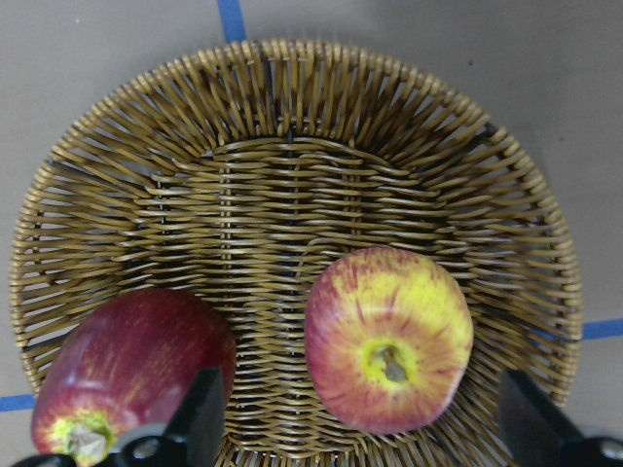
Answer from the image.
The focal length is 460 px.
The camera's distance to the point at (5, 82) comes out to 9 in.
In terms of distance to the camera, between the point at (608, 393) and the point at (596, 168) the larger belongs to the point at (608, 393).
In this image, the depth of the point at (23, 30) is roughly 9 in.
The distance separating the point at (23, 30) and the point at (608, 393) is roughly 15 in.
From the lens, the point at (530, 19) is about 8 in away.
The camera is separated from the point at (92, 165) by 8 in.
